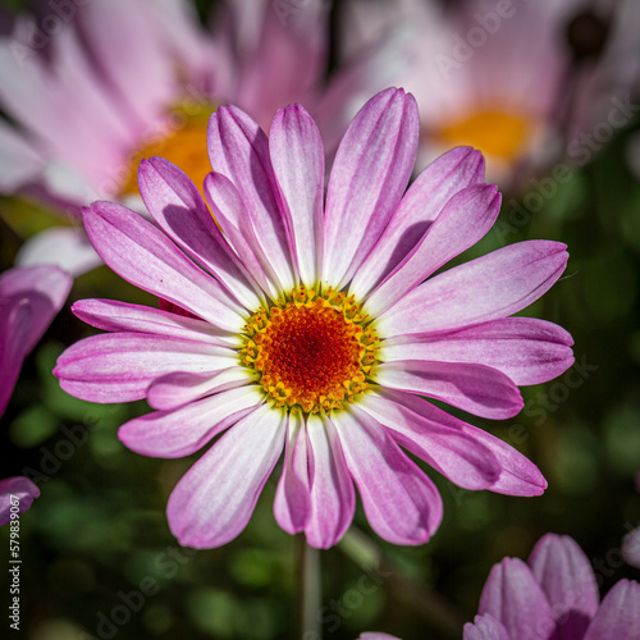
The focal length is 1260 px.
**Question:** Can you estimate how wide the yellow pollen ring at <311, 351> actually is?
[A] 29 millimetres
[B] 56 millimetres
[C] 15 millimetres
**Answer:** [C] 15 millimetres

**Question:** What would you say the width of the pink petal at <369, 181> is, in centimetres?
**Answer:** 0.8 centimetres.

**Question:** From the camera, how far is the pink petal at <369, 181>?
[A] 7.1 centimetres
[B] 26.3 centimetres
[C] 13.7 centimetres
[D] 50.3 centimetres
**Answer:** [C] 13.7 centimetres

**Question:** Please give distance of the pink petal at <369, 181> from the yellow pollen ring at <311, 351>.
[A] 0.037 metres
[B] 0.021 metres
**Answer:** [B] 0.021 metres

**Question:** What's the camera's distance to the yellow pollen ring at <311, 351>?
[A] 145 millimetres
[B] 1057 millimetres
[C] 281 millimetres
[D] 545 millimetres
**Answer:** [A] 145 millimetres

